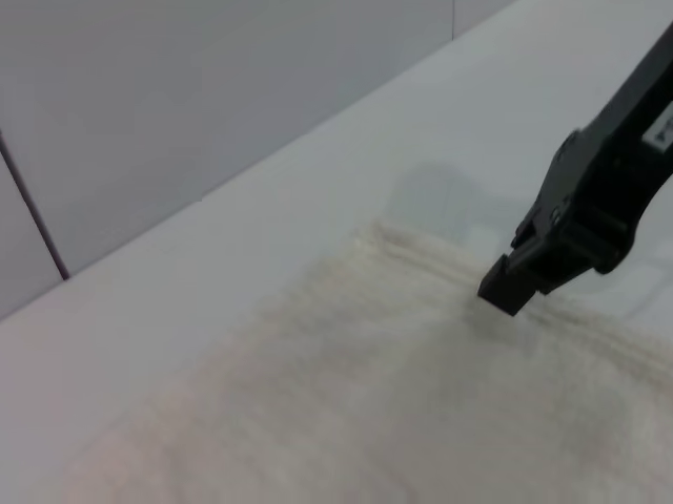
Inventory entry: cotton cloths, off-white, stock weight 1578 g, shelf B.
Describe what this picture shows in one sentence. A black gripper reaches in from the right over the edge of a pale, off-white cloth lying on a white surface, with grey panels behind.
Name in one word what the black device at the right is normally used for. Gripping
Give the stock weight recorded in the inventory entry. 1578 g
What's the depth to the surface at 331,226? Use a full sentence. In camera coordinates, the surface at 331,226 has a depth of 47.8 centimeters.
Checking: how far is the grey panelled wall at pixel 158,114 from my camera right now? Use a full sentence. The depth of the grey panelled wall at pixel 158,114 is 45.7 centimeters.
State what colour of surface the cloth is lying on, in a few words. A plain white surface.
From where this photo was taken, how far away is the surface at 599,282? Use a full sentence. The surface at 599,282 has a depth from the camera of 38.8 centimeters.
